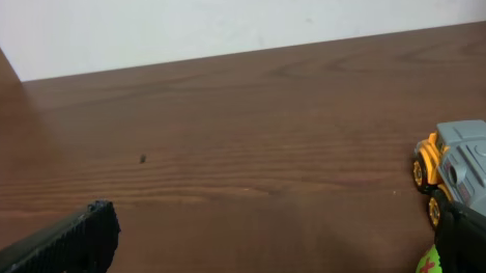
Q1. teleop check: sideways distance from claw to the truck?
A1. 13.5 centimetres right

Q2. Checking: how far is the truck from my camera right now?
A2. Roughly 22.7 centimetres

